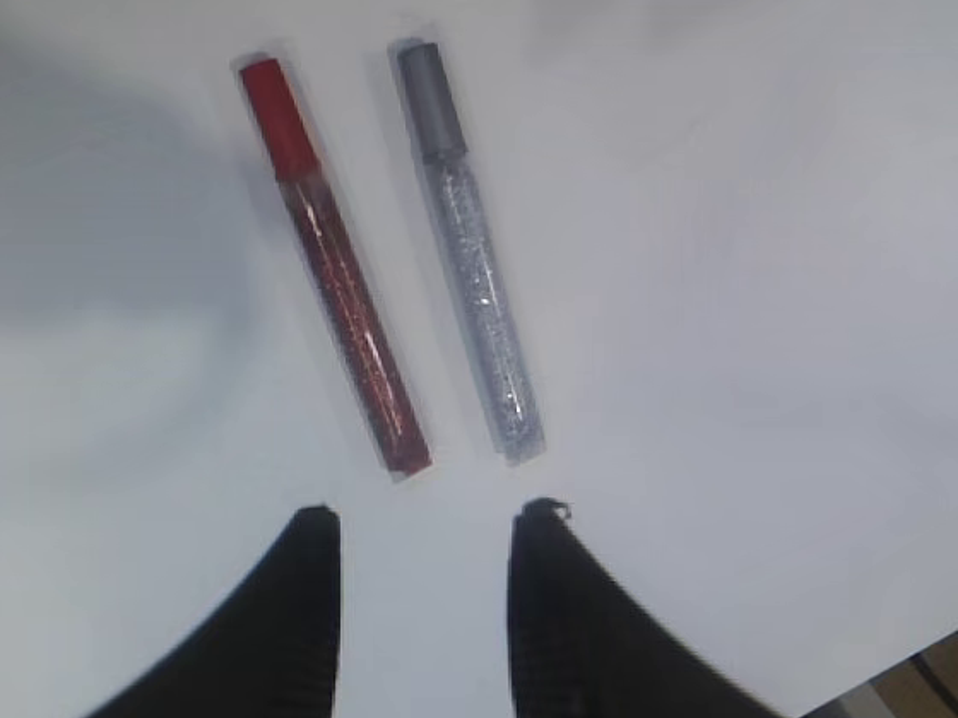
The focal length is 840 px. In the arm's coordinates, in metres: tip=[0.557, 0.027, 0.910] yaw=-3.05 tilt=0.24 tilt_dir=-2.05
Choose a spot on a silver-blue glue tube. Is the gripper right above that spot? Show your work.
Silver-blue glue tube: at (503, 380)
Where the gripper would land: (363, 374)
Error right in the picture: about 0.044 m
Error up in the picture: about -0.003 m
Picture right, in the arm's axes = (cos(yaw), sin(yaw)) = (cos(-3.05), sin(-3.05)) = (-0.996, -0.091)
Picture up, in the arm's axes = (-sin(yaw), cos(yaw)) = (0.091, -0.996)
Move = error right * picture right + error up * picture up = 0.044 * (-0.996, -0.091) + (-0.003) * (0.091, -0.996) = (-0.044, -0.001) m
Goal = tip + move = (0.557, 0.027) + (-0.044, -0.001) = (0.513, 0.026) m
Distance to move = sqrt((-0.044)^2 + (-0.001)^2) = 0.044 m
Lined up (within 0.02 m)? 0.044 >= 0.02, so no
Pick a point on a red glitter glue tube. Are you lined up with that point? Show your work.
Red glitter glue tube: at (305, 190)
Where the gripper would land: (363, 374)
Error right in the picture: about -0.016 m
Error up in the picture: about 0.055 m
Picture right, in the arm's axes = (cos(yaw), sin(yaw)) = (cos(-3.05), sin(-3.05)) = (-0.996, -0.091)
Picture up, in the arm's axes = (-sin(yaw), cos(yaw)) = (0.091, -0.996)
Move = error right * picture right + error up * picture up = -0.016 * (-0.996, -0.091) + 0.055 * (0.091, -0.996) = (0.021, -0.053) m
Goal = tip + move = (0.557, 0.027) + (0.021, -0.053) = (0.578, -0.026) m
Distance to move = sqrt(0.021^2 + (-0.053)^2) = 0.057 m
Lined up (within 0.02 m)? 0.057 >= 0.02, so no
